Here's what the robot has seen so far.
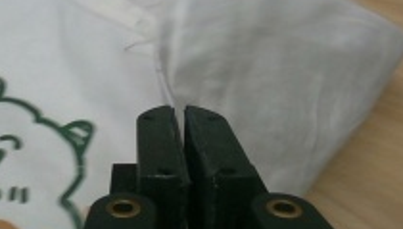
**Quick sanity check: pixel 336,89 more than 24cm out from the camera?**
No.

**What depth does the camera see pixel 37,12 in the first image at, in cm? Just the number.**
22.4

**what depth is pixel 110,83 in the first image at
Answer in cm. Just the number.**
20.0

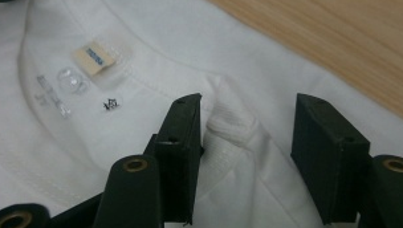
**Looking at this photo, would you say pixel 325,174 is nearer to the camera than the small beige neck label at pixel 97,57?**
Yes.

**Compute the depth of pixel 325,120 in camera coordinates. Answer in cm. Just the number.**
7.5

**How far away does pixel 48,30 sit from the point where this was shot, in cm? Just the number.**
12.7

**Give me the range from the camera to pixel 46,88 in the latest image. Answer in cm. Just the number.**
11.0

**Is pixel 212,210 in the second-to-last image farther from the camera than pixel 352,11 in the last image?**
No.

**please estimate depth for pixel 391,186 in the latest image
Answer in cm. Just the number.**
5.7

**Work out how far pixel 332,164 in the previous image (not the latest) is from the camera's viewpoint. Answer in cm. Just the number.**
18.3

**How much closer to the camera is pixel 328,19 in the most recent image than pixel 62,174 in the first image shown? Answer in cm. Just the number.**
4.0

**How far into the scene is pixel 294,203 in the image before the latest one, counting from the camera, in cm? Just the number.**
7.4

